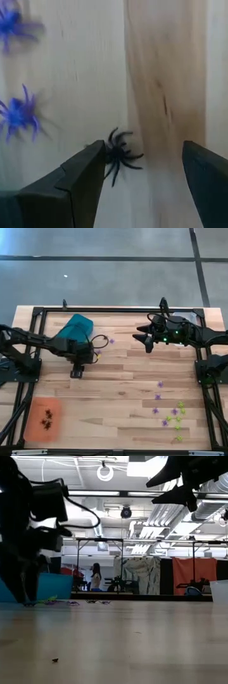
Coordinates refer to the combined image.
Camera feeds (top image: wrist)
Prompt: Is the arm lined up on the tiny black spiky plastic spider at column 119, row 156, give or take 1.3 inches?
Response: yes

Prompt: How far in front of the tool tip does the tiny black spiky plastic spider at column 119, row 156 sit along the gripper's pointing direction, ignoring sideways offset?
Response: 7 millimeters

